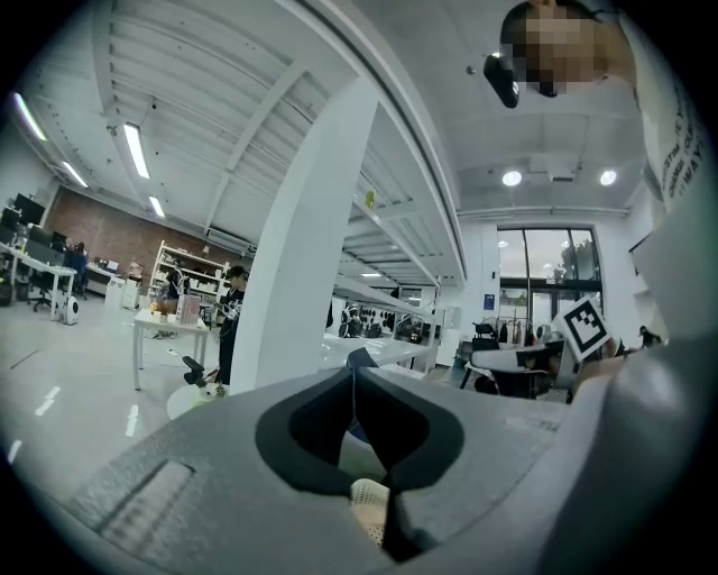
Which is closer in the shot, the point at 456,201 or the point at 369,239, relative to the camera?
the point at 369,239

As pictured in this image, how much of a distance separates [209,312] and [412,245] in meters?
5.478

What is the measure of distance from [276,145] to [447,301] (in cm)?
531.9

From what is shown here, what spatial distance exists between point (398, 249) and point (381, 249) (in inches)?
5.90

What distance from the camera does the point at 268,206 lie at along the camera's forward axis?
109.07 inches

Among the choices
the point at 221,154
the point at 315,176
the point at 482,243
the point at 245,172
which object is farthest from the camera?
the point at 482,243

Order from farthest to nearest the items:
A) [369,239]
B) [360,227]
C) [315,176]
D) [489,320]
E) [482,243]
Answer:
[482,243] > [489,320] > [369,239] > [360,227] > [315,176]

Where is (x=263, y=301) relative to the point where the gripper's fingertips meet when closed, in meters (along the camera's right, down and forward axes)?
(-0.259, -0.008, 0.319)

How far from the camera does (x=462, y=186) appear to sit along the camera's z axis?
4481mm

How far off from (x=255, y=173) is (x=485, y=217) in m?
6.075

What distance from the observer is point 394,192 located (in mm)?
2044

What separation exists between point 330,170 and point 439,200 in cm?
179.2

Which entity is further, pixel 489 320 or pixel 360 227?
pixel 489 320

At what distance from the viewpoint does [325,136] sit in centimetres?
51.2

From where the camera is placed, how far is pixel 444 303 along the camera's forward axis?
4.770 metres

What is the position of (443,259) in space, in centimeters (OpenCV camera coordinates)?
(206.2, -57.9, 367.5)

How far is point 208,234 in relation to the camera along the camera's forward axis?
12.685ft

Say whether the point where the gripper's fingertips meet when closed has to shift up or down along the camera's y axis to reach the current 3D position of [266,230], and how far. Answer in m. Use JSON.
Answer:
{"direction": "up", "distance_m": 0.252}

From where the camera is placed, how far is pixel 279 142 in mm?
1441

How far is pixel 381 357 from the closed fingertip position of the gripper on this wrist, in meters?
1.114

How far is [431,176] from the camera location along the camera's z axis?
1611 mm

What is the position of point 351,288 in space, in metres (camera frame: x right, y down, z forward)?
(-0.017, 0.015, 0.792)

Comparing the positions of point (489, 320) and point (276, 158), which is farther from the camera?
point (489, 320)

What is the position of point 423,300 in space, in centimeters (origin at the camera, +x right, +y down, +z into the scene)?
(222.6, 51.1, 529.8)

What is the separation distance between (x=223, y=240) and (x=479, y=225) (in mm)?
8090

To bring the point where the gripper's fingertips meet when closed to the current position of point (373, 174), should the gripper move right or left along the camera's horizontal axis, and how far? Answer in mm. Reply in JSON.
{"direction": "right", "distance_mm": 204}

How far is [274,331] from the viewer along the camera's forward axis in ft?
1.378
